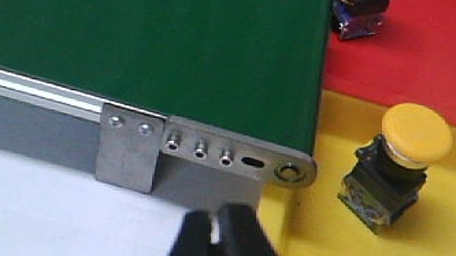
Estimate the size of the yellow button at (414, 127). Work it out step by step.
True span ≈ 3.6 cm
Opposite edges: (405, 103), (428, 163)
Span in the image = √((428 − 405)² + (163 − 103)²) = 64 px
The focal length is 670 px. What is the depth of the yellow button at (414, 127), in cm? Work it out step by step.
Depth = focal length × true span ÷ span in the image = 670 × 3.6 ÷ 64 = 37.7 cm
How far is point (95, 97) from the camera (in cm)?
34.3
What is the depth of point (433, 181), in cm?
43.2
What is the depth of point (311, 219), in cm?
39.8
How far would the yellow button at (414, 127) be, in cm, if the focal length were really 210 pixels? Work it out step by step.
Depth = focal length × true span ÷ span in the image = 210 × 3.6 ÷ 64 = 11.8 cm
